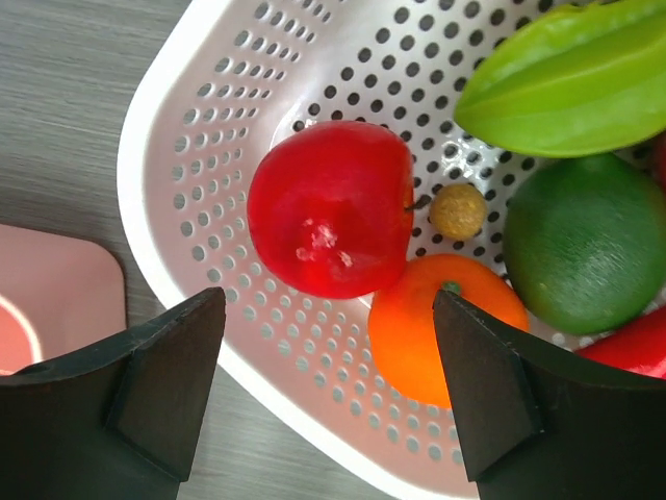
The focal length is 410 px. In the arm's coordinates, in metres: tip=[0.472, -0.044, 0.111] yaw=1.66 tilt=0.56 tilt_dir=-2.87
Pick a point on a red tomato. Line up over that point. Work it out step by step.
Red tomato: at (331, 208)
Spot straight below the gripper: (331, 285)
Gap right in the image ≈ 0.001 m
Gap up in the image ≈ 0.031 m
Image right, in the arm's axes = (cos(yaw), sin(yaw)) = (cos(1.66), sin(1.66)) = (-0.089, 0.996)
Image up, in the arm's axes = (-sin(yaw), cos(yaw)) = (-0.996, -0.089)
Move = gap right × image right + gap up × image up = 0.001 × (-0.089, 0.996) + 0.031 × (-0.996, -0.089) = (-0.031, -0.002) m
Goal = tip + move = (0.472, -0.044) + (-0.031, -0.002) = (0.441, -0.046) m
Distance to move = √((-0.031)² + (-0.002)²) = 0.031 m
Lined up before moving (within 0.02 m)? 0.031 ≥ 0.02, so no
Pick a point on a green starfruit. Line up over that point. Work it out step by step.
Green starfruit: at (571, 83)
Spot straight below the gripper: (331, 285)
Gap right in the image ≈ 0.087 m
Gap up in the image ≈ 0.076 m
Image right, in the arm's axes = (cos(yaw), sin(yaw)) = (cos(1.66), sin(1.66)) = (-0.089, 0.996)
Image up, in the arm's axes = (-sin(yaw), cos(yaw)) = (-0.996, -0.089)
Move = gap right × image right + gap up × image up = 0.087 × (-0.089, 0.996) + 0.076 × (-0.996, -0.089) = (-0.083, 0.080) m
Goal = tip + move = (0.472, -0.044) + (-0.083, 0.080) = (0.389, 0.036) m
Distance to move = √((-0.083)² + 0.080²) = 0.115 m
Lined up before moving (within 0.02 m)? 0.115 ≥ 0.02, so no
